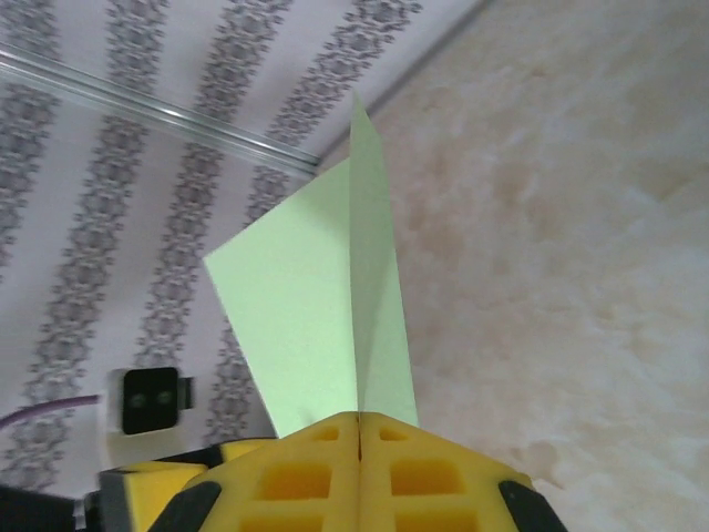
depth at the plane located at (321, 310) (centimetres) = 13.4
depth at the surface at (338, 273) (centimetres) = 13.0
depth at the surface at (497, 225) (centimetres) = 37.3
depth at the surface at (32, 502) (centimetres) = 28.0
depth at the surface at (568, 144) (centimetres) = 32.5
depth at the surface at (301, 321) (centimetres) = 13.8
